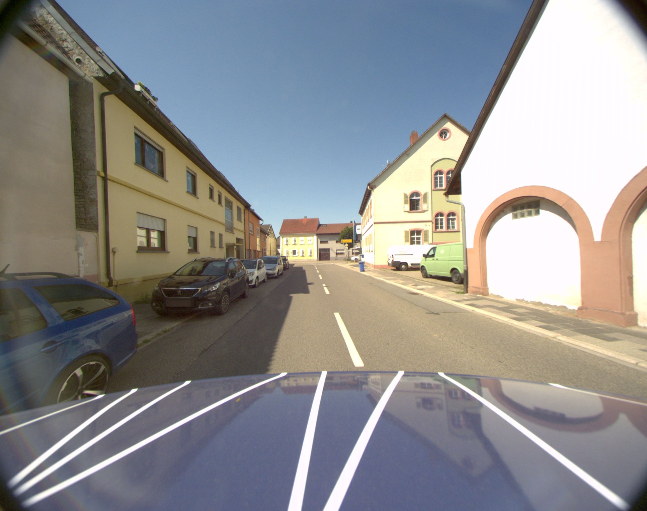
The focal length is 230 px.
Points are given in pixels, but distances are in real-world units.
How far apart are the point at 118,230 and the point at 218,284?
3995 mm

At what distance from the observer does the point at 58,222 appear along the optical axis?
542 cm

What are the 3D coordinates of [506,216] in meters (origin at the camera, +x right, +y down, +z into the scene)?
(5.50, -1.26, 6.86)

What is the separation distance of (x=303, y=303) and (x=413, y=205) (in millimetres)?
22370

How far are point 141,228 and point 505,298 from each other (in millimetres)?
12565

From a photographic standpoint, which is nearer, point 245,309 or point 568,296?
point 568,296

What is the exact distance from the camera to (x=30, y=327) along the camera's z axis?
6.29ft

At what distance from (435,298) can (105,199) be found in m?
11.1

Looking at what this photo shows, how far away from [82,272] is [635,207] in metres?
12.2

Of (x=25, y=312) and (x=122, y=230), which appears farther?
(x=122, y=230)

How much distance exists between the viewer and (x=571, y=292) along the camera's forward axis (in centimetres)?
527

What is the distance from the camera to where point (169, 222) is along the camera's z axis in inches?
388

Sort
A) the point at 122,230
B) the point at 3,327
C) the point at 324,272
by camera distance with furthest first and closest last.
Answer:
the point at 324,272 > the point at 122,230 > the point at 3,327

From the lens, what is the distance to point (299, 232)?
59103 mm

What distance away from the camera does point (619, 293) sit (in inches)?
169

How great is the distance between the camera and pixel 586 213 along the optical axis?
4743 millimetres

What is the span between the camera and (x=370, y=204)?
2516 centimetres

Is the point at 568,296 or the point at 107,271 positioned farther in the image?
the point at 107,271

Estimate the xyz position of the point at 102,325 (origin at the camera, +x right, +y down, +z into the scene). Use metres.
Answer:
(-2.54, 0.76, 2.59)

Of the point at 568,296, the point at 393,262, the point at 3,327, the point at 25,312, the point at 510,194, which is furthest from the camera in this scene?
the point at 393,262

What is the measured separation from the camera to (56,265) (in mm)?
5361

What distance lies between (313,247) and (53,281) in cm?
5381

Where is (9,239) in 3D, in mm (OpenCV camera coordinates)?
(-6263, -374, 4510)
